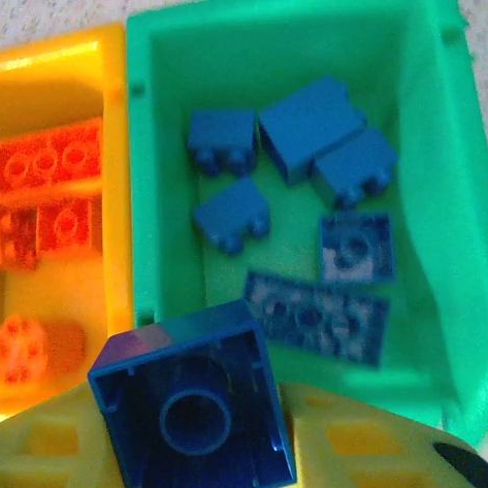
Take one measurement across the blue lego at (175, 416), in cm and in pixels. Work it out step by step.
Actual span ≈ 2.9 cm
Edge pixels: (110, 435), (275, 389)
Span in pixels = √((275 − 110)² + (435 − 389)²) = 171 px
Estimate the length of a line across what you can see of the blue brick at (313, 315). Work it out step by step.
Actual span ≈ 3.0 cm
Edge pixels: (306, 350), (321, 285)
Span in pixels = √((321 − 306)² + (350 − 285)²) = 67 px
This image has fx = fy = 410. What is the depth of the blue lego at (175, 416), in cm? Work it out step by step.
Depth = focal length × actual span ÷ span in pixels = 410 × 2.9 ÷ 171 = 7.0 cm
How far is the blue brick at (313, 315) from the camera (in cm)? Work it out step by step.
Depth = focal length × actual span ÷ span in pixels = 410 × 3.0 ÷ 67 = 18.4 cm
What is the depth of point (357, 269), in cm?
18.1
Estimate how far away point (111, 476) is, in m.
0.06
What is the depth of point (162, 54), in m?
0.17
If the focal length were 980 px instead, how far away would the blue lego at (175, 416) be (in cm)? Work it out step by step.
Depth = focal length × actual span ÷ span in pixels = 980 × 2.9 ÷ 171 = 16.6 cm
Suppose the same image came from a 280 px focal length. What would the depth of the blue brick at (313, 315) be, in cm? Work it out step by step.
Depth = focal length × actual span ÷ span in pixels = 280 × 3.0 ÷ 67 = 12.5 cm
